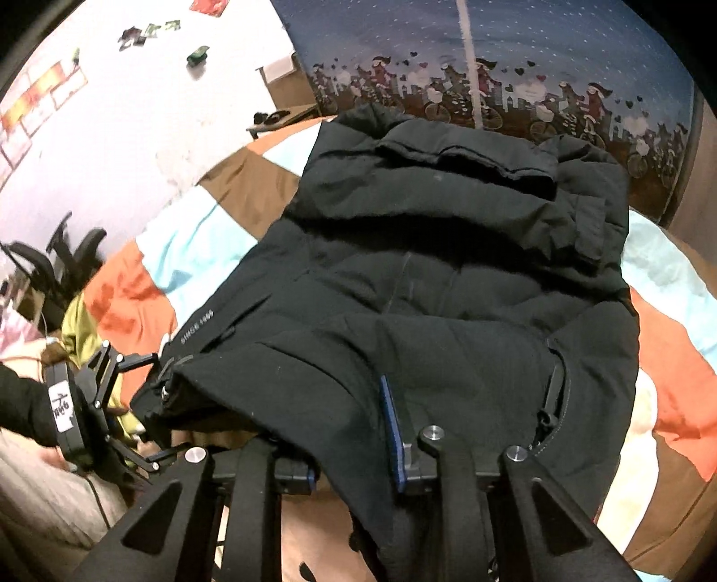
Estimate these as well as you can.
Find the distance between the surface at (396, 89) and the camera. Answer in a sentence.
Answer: It's 29.7 inches away.
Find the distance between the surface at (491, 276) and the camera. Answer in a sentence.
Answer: It's 10.3 inches away.
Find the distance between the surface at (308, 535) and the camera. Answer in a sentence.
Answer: It's 7.7 inches away.
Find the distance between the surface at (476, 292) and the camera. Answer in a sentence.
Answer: It's 10.2 inches away.
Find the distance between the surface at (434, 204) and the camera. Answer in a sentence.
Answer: It's 10.6 inches away.
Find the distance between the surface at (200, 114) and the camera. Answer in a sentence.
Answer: It's 55.7 inches away.
